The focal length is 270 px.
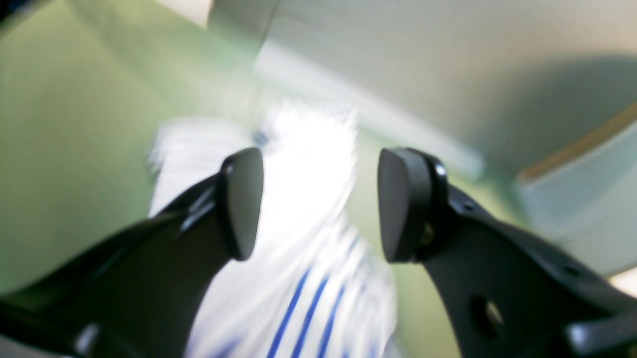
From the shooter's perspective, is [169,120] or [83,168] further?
[169,120]

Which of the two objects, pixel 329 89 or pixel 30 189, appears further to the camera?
pixel 329 89

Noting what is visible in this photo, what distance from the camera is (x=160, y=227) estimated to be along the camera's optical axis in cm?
6.5

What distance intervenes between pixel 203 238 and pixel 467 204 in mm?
78

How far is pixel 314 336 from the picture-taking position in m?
0.260

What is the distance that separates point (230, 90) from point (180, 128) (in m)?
0.113

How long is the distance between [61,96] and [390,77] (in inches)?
18.93

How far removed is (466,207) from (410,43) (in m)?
0.468

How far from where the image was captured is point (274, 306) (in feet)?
0.852

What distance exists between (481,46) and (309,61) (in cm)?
29.9

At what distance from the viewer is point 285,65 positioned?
0.515 meters

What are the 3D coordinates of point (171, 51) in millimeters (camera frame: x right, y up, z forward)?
(-231, 198, 408)

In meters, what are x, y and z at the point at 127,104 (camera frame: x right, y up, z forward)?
(-0.234, 0.092, 0.320)

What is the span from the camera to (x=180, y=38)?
43.5cm

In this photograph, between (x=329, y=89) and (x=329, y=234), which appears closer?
(x=329, y=234)

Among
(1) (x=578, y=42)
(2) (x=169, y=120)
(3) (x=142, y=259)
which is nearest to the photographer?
(3) (x=142, y=259)

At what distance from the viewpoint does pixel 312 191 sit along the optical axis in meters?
0.363

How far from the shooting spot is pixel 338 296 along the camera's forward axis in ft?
0.967

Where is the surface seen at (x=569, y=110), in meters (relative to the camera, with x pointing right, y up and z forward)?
(0.460, 0.135, 0.500)

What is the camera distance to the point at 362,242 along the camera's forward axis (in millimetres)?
352

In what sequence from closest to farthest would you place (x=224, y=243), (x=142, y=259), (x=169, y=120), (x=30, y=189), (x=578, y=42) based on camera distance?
(x=142, y=259) < (x=224, y=243) < (x=30, y=189) < (x=169, y=120) < (x=578, y=42)

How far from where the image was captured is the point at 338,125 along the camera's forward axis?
0.475m

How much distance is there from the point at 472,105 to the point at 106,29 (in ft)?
2.046
